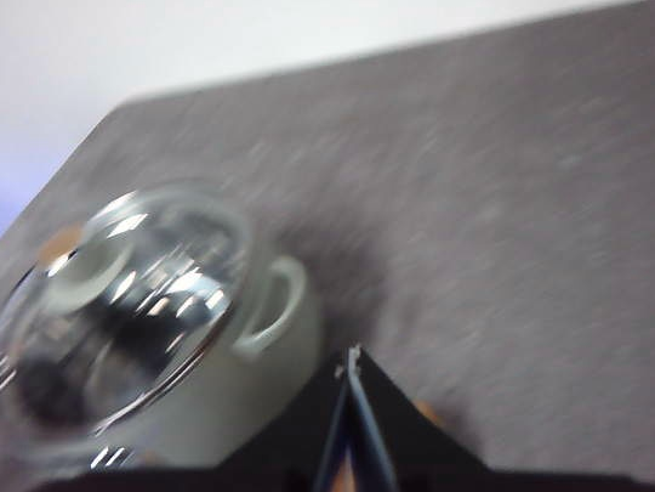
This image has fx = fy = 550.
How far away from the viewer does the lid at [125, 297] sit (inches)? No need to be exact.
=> roughly 20 in
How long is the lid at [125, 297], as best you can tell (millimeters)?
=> roughly 219 mm
